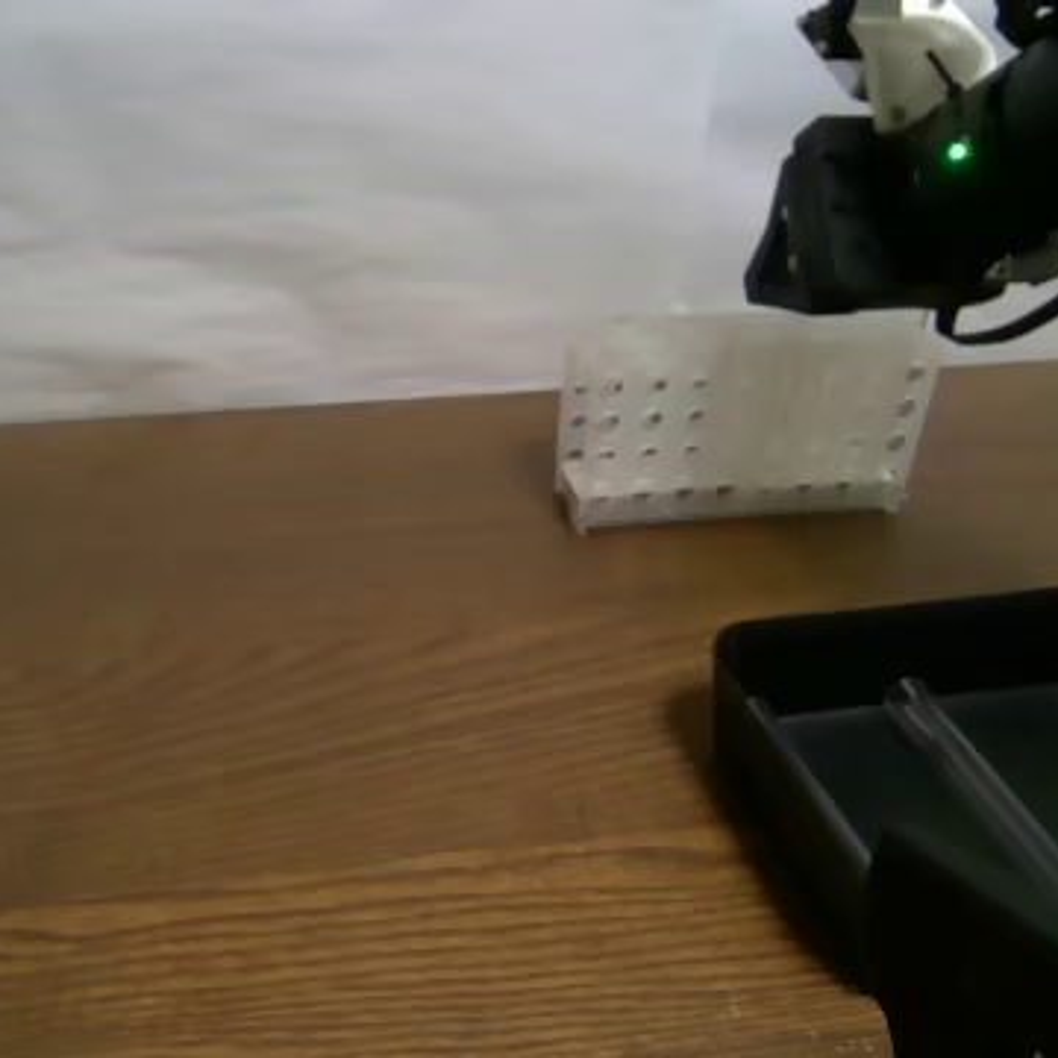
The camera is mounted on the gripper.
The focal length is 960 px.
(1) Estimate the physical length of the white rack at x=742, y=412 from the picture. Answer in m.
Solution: About 0.191 m.
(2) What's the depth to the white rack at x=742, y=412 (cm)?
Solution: About 47.6 cm from the camera.
